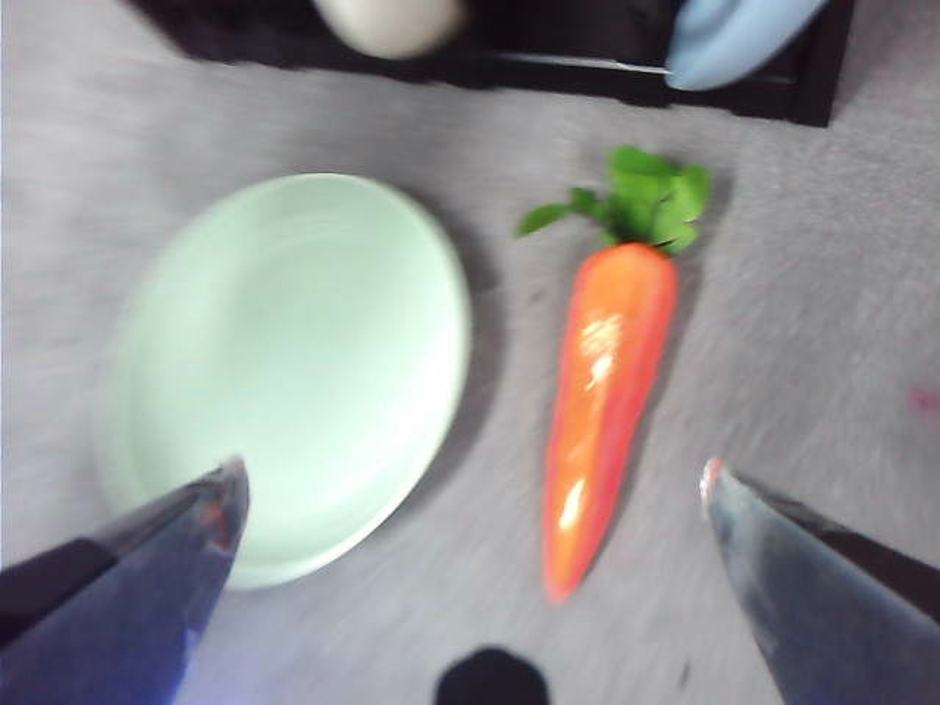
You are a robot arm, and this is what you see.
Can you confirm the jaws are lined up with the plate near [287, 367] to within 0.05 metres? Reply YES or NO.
NO.
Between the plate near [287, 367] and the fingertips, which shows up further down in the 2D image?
The fingertips.
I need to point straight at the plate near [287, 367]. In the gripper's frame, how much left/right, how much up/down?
Left by 0.10 metres; down by 0.06 metres.
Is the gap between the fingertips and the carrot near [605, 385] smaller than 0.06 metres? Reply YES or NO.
NO.
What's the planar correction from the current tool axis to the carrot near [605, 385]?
Right by 0.05 metres; down by 0.03 metres.
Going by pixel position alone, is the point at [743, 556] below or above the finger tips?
Below.
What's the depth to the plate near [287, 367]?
0.34 metres.
